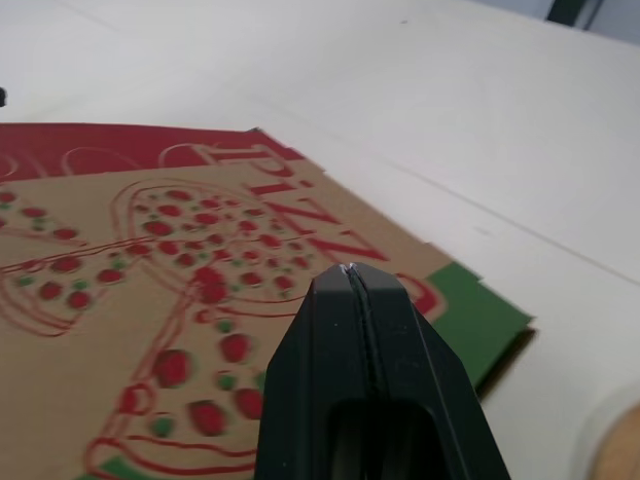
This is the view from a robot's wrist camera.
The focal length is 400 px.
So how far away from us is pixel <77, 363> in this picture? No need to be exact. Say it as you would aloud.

Eleven centimetres.

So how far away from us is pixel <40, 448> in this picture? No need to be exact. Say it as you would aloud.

Nine centimetres.

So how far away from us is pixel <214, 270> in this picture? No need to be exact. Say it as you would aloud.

Sixteen centimetres.

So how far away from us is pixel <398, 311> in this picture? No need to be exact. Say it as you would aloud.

Seven centimetres.

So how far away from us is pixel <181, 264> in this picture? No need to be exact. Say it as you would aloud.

Fifteen centimetres.

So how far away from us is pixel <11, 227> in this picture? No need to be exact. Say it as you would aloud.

Fourteen centimetres.

